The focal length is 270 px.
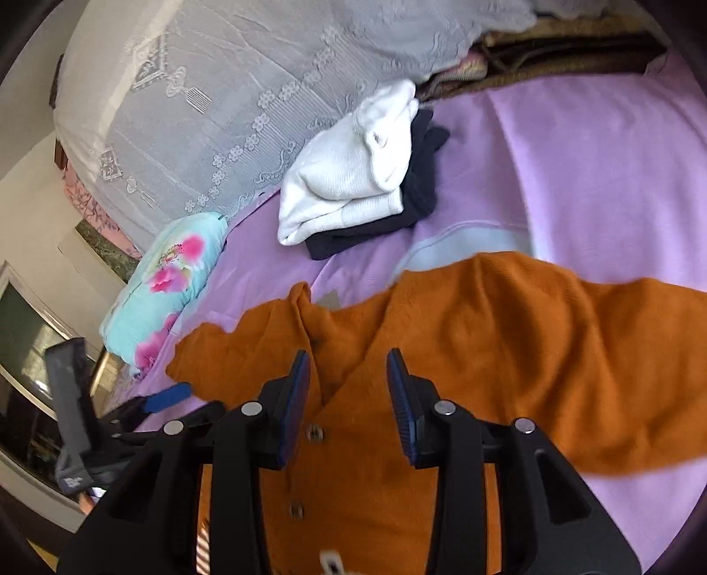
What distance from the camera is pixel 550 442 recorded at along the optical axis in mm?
55

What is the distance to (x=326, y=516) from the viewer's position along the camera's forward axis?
12.7 cm

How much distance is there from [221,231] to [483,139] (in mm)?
618

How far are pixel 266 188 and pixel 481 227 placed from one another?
59.7cm

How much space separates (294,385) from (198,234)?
0.634 meters

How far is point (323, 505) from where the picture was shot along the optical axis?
133 mm

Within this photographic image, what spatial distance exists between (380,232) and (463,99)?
0.252 m

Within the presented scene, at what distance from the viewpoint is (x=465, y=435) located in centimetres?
6.4

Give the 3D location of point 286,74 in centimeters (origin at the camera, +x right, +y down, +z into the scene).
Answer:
(-13.2, -44.2, 42.4)

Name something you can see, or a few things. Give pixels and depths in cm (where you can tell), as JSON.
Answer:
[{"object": "cardigan", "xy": [530, 336], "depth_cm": 11.8}, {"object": "lace-covered mound", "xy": [220, 89]}]

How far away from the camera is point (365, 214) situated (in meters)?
0.269

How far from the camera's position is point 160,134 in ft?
1.753

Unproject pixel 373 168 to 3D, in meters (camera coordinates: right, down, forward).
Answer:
(0.021, -0.112, 0.237)

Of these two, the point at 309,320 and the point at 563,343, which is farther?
the point at 309,320

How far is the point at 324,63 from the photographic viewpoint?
15.39 inches

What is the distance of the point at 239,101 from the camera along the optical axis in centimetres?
47.9

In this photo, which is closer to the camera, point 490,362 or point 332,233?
point 490,362
